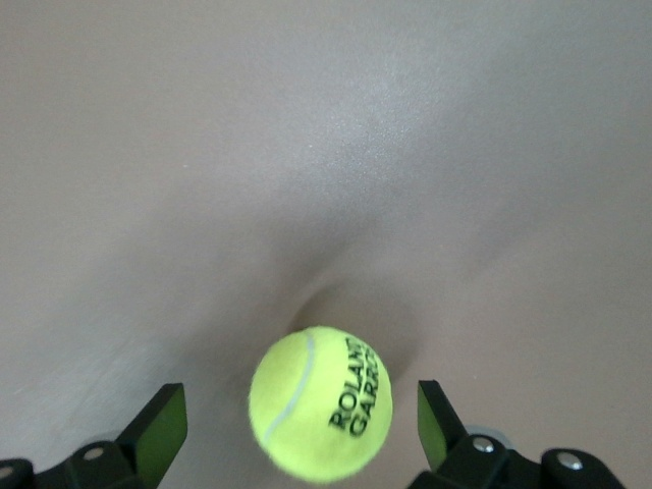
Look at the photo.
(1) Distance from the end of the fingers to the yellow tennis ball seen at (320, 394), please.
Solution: 1.0 cm.
